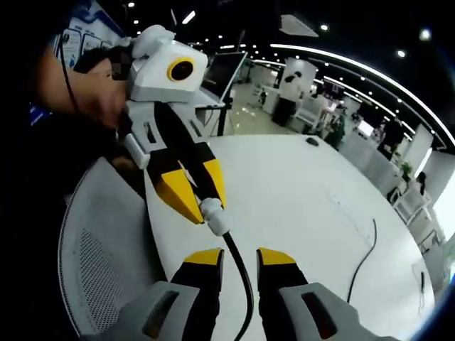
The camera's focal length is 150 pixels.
Query: Before I go further, how long is the ribbed white gland in cm?
Result: 3.4 cm
Query: depth from camera for the ribbed white gland
(Unit: cm)
Result: 11.6 cm
